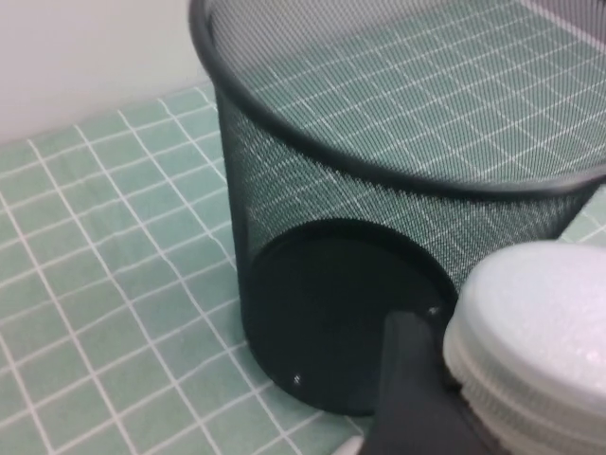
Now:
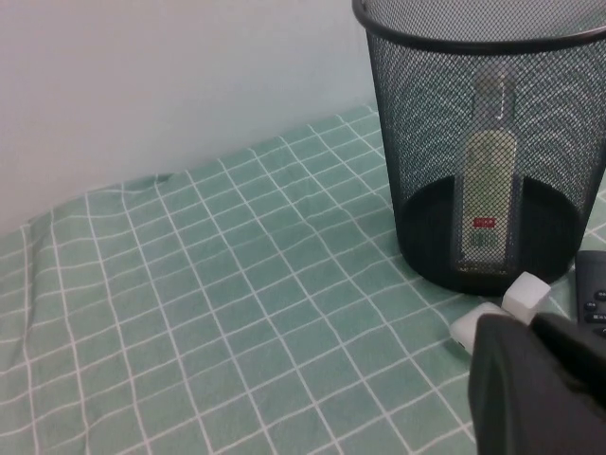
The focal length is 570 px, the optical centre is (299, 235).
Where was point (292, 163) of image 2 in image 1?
[94, 174]
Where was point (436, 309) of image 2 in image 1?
[291, 440]
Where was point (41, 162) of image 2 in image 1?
out of view
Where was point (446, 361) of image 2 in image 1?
out of view
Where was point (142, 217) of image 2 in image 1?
out of view
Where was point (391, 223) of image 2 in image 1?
[233, 288]
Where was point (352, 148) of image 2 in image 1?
[181, 157]
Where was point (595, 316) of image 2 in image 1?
out of view
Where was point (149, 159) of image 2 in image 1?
out of view
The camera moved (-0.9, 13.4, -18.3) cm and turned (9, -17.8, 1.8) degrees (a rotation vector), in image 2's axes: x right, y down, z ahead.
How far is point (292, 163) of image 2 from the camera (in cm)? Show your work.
Same point in image 1: (94, 174)
Lens distortion: small
Without the rotation = (94, 174) rotated by (-9, 17.8, -1.8) degrees = (280, 269)
Disparity in y = 269 - 163 = 106 px
Pixels from centre = 269 - 235 = 34 px
Depth = (focal length * move down - pixels from centre * move ahead) / disparity = (570 * 13.4 - 34 * (-18.3)) / 106 = (7638 - (-622.2)) / 106 = 8260.2 / 106 = 77.9 cm
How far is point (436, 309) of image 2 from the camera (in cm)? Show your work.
Same point in image 1: (291, 440)
Lens distortion: small
Without the rotation = (291, 440) rotated by (-9, 17.8, -1.8) degrees = (489, 559)
Disparity in y = 559 - 309 = 250 px
Pixels from centre = 559 - 235 = 324 px
Depth = (focal length * move down - pixels from centre * move ahead) / disparity = (570 * 13.4 - 324 * (-18.3)) / 250 = (7638 - (-5929.2)) / 250 = 13567.2 / 250 = 54.3 cm
